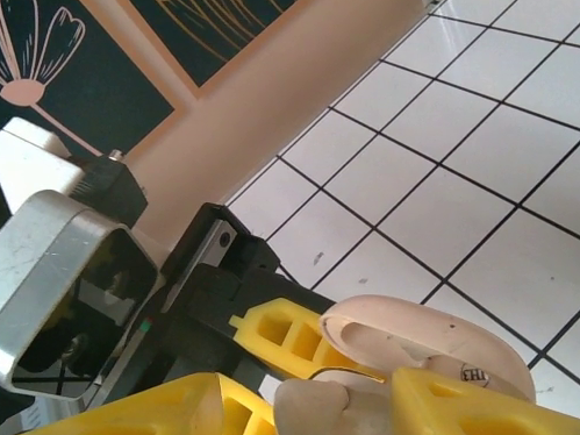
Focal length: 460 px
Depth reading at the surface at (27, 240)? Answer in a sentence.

The surface at (27, 240) appears at a camera distance of 10.1 centimetres.

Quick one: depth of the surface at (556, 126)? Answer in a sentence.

The surface at (556, 126) lies at roughly 45.5 centimetres from the camera.

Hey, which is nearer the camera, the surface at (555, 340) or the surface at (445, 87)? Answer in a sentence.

Between the surface at (555, 340) and the surface at (445, 87), the lens is nearest to the surface at (555, 340).

